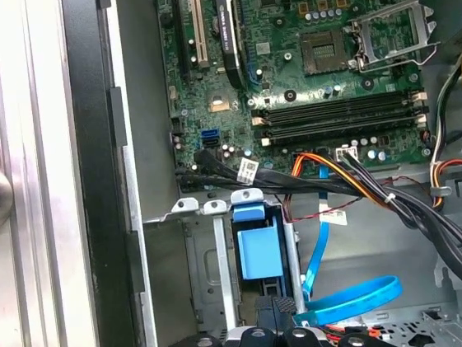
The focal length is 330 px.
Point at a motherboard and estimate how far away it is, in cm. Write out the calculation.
Pixel: (282, 71)
Edges: (166, 78), (420, 78)
Apparent span = 420 - 166 = 254 px
Physical span ≈ 24.6 cm
Distance = focal length · physical span / apparent span = 330 · 24.6 / 254 = 32.0 cm
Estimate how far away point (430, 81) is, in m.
0.317
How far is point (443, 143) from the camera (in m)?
0.299
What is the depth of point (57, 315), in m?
0.346
